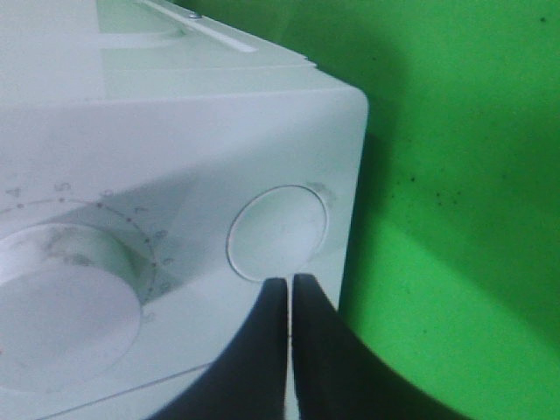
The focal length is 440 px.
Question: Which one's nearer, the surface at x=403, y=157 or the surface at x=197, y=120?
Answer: the surface at x=197, y=120

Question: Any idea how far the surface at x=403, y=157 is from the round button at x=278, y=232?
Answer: 47 mm

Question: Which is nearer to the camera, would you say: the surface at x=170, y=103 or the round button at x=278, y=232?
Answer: the surface at x=170, y=103

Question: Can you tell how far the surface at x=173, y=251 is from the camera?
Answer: 120 mm

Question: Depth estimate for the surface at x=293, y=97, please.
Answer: 117 mm

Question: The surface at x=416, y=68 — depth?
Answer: 132 mm

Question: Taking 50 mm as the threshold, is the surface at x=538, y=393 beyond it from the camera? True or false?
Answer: true

